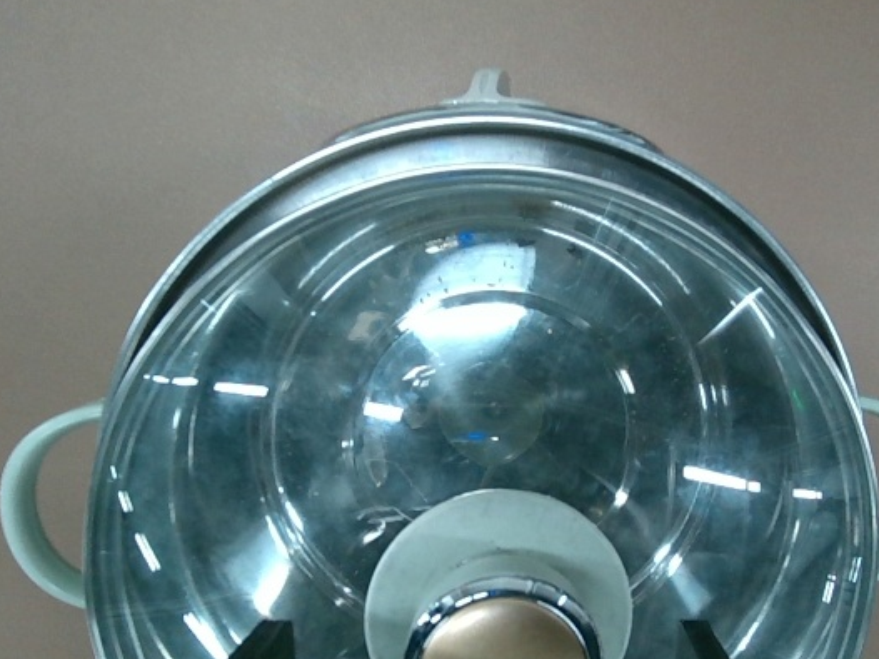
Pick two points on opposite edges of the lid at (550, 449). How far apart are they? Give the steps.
Real size ~ 22.7 cm
Endpoints: (100, 449), (866, 449)
Size in the image = 866 - 100 = 766 px
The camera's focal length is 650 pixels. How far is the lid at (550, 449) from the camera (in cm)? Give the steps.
Distance from the camera = focal length * real size / size in the image = 650 * 22.7 / 766 = 19.3 cm
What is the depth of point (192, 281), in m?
0.18
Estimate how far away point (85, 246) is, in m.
0.30
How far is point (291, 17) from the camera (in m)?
0.29
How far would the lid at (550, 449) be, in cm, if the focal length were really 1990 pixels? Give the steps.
Distance from the camera = focal length * real size / size in the image = 1990 * 22.7 / 766 = 59.0 cm
